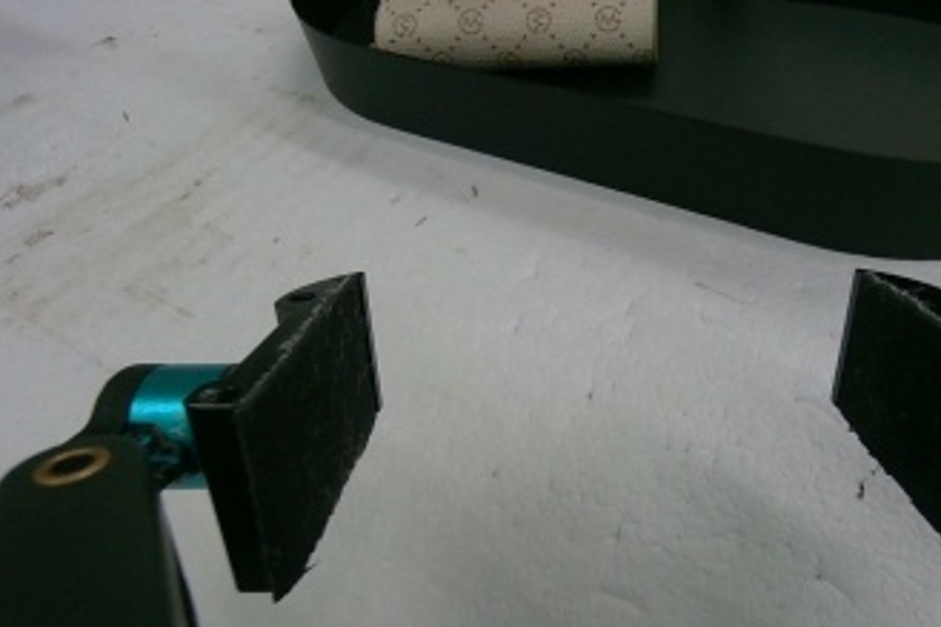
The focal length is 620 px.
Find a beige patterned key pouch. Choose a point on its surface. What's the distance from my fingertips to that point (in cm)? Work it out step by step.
Where the fingertips would meet: pixel (605, 379), depth ≈ 11.2 cm
Beige patterned key pouch: pixel (501, 35), depth ≈ 21.6 cm
Forward = object depth − fingertip depth = 21.6 − 11.2 = 10.4 cm
Right of the fingertips ≈ -2.8 cm
Down from the fingertips ≈ -11.3 cm
Total distance = √(forward² + right² + down²) = √(10.4² + (-2.8)² + (-11.3)²) = 15.6 cm
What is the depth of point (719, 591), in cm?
11.2
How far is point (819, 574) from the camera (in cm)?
11.2
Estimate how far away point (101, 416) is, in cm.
7.6
